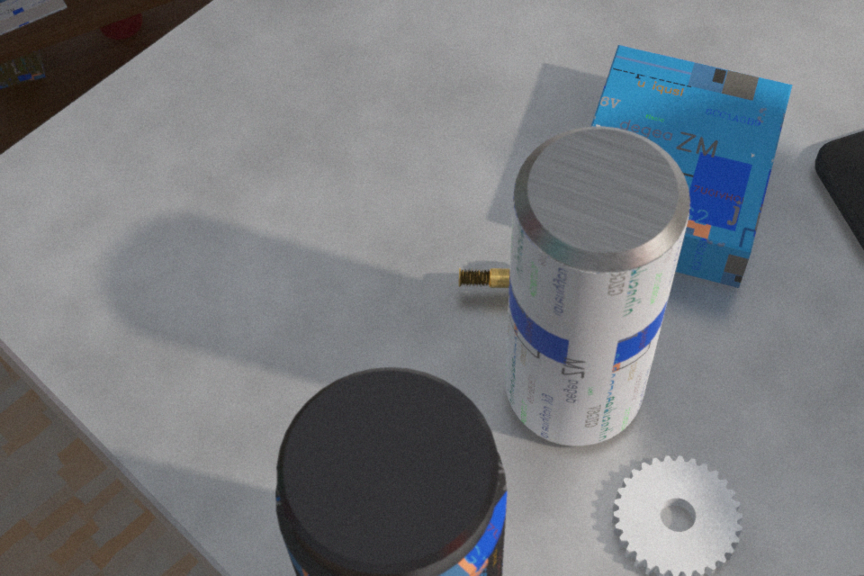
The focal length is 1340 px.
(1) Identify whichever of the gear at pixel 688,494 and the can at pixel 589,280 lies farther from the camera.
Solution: the gear
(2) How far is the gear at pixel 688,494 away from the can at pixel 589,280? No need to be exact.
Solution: about 13cm
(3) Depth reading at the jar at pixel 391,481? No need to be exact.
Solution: about 35cm
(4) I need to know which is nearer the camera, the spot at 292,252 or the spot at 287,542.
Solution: the spot at 287,542
